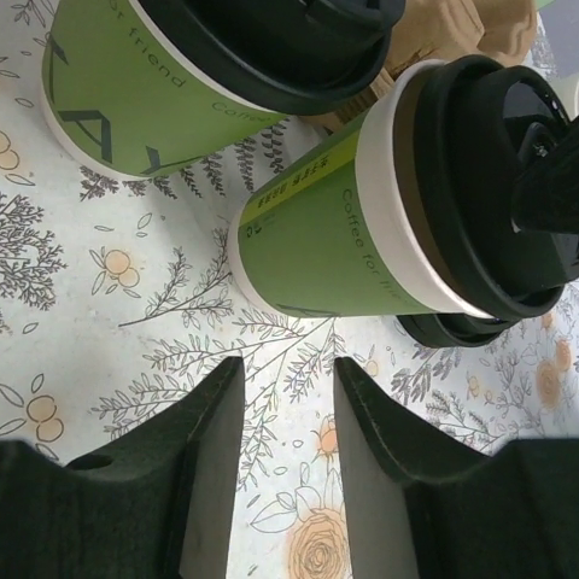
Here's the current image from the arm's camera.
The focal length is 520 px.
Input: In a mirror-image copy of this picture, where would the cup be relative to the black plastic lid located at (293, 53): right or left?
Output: Right
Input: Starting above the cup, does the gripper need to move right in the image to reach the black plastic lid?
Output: Yes
